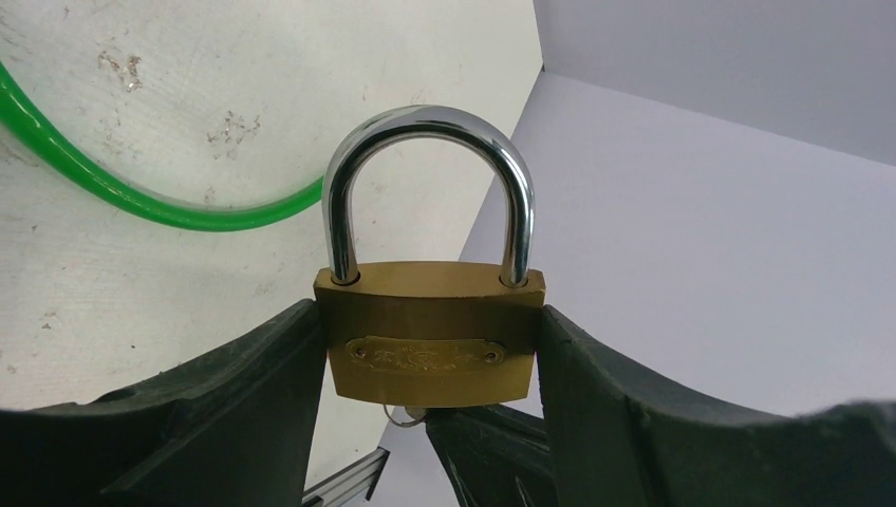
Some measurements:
Question: What is the 3D position of the silver shackle relative to the camera, given as x, y, z in mm with axes x right, y up, z backward?
Answer: (-7, 31, -104)

Question: What is the position of the brass padlock in mm, measured from the camera along the axes x right, y up, z backward?
Answer: (-4, -17, -126)

